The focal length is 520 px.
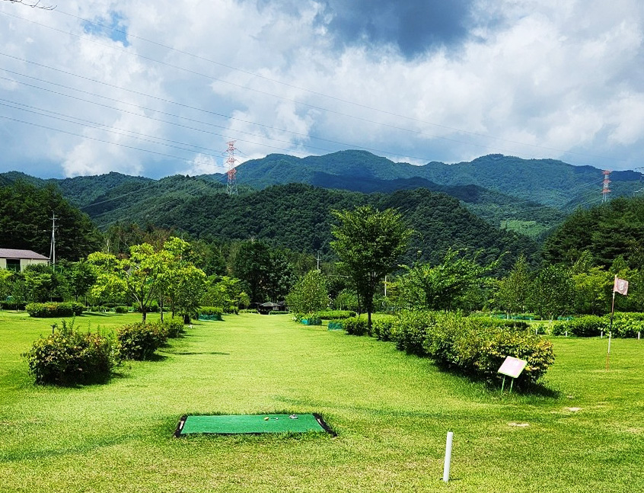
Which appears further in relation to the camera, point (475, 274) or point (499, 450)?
point (475, 274)

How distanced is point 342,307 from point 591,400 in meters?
60.6

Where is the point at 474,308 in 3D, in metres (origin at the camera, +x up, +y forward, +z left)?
(-7.42, 62.03, -18.15)

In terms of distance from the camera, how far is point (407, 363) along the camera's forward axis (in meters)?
15.4

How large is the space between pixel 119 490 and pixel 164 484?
0.44 metres

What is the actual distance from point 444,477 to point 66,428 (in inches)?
216

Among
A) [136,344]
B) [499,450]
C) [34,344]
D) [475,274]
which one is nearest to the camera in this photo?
[499,450]

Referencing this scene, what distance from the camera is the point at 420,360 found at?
15656 millimetres

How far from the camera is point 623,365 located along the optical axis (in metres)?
14.5

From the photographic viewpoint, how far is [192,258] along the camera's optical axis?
112 ft

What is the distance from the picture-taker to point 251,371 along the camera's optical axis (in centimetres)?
1464

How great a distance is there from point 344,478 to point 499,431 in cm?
323

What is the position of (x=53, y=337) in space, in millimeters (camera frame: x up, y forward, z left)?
(-2032, 11703, 6020)

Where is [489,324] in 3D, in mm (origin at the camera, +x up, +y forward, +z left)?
(-2198, 14625, -4685)

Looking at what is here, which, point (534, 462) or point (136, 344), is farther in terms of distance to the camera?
point (136, 344)

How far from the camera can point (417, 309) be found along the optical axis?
20.2m

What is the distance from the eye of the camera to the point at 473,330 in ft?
40.4

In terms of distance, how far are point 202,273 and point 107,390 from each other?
13630 mm

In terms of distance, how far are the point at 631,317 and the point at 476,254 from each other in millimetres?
9450

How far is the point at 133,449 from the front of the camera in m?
6.59

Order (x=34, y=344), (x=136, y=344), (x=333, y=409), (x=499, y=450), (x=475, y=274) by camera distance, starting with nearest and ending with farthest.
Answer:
(x=499, y=450) < (x=333, y=409) < (x=34, y=344) < (x=136, y=344) < (x=475, y=274)

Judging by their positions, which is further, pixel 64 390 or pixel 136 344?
pixel 136 344

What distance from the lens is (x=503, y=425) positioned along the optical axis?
26.9 ft
